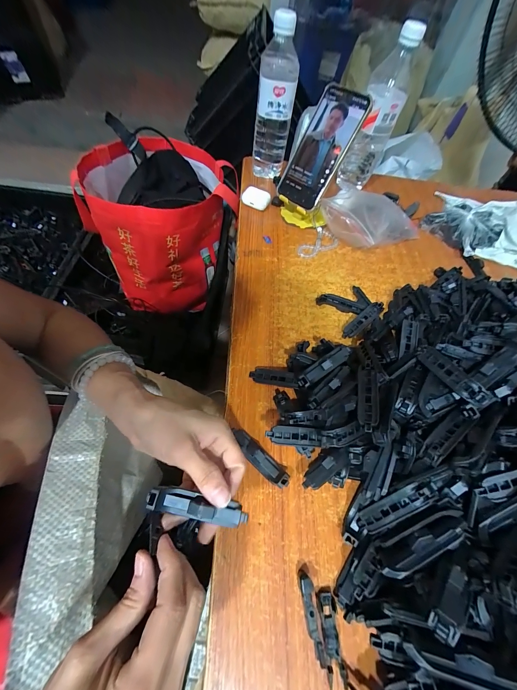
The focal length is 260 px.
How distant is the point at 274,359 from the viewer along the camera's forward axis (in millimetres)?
333

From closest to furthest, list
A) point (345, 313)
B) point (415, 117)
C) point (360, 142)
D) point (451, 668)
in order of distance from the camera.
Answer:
point (451, 668) < point (345, 313) < point (360, 142) < point (415, 117)

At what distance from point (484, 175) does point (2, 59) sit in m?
2.81

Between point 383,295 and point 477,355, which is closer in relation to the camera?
point 477,355

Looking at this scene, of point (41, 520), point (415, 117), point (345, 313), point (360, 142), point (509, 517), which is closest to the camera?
point (509, 517)

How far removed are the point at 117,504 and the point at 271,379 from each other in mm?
254

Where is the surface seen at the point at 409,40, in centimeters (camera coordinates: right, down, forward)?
(22.6, -45.3, 38.6)

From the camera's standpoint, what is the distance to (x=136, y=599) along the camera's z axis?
16.1 cm

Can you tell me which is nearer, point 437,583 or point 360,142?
point 437,583

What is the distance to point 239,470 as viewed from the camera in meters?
0.22

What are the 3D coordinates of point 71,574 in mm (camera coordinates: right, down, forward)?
(-171, 210, 237)

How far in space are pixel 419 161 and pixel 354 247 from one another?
78.5 centimetres

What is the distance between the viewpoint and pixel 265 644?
20.5 centimetres

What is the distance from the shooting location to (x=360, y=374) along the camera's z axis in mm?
270

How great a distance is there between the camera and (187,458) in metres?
0.19

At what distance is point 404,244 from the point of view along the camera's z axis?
0.49 m

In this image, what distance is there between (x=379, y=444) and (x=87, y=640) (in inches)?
9.29

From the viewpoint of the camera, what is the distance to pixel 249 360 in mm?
328

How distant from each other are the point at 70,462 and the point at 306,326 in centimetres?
32.3

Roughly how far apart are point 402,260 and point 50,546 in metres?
0.60

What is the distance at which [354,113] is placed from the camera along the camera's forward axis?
39.6 cm

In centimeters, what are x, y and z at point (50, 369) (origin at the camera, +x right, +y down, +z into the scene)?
(-21.6, 2.5, 26.9)

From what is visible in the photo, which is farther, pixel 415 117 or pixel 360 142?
pixel 415 117
